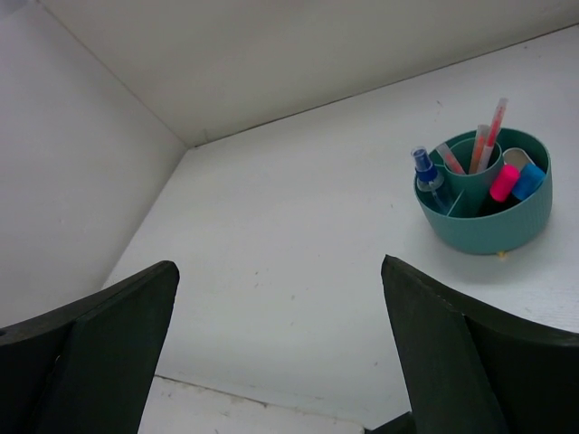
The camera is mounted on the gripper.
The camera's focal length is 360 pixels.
From the camera, how far is the surface at 458,168?
Options: 41.9 cm | 90.8 cm
Answer:
41.9 cm
When you look at this photo, can you tell me which of the two, the surface at 412,379 or the surface at 243,222, is positioned farther away from the camera that took it?
Options: the surface at 412,379 | the surface at 243,222
Answer:
the surface at 243,222
Please report the distance between the lens and the surface at 54,69.
Options: 15.5 cm | 51.8 cm | 94.7 cm | 28.3 cm
Answer:
94.7 cm
What's the depth of the surface at 64,68 in this frame?
Options: 24.7 cm | 12.5 cm | 48.9 cm | 96.7 cm
Answer:
96.7 cm
The surface at 187,269 vs the surface at 473,194: how much deeper into the scene is the first?
Options: 17.8 cm | 36.9 cm
Answer:
36.9 cm
Any idea how far the surface at 187,269 is from the surface at 243,222?
Options: 9.7 cm | 5.9 cm | 26.5 cm | 16.1 cm
Answer:
16.1 cm
need distance the surface at 458,168 to the surface at 64,68
Options: 104.5 cm | 21.7 cm | 36.6 cm | 61.9 cm
Answer:
104.5 cm
